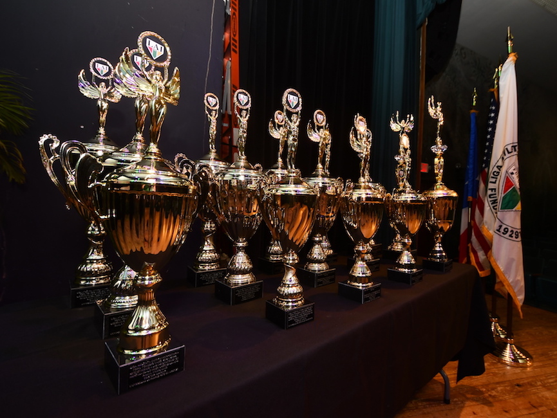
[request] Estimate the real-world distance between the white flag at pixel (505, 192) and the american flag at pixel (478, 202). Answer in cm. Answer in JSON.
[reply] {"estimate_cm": 21.5}
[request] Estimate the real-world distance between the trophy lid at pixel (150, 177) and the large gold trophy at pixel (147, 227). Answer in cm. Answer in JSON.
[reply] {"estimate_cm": 9.6}
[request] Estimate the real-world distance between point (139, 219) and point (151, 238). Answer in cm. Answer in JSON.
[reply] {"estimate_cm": 4.3}
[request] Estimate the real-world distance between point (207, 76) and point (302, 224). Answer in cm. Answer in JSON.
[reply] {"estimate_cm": 100.9}
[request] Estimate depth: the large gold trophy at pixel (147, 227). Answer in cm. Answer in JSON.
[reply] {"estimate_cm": 64.9}
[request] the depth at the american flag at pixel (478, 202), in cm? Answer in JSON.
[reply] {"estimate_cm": 217.5}
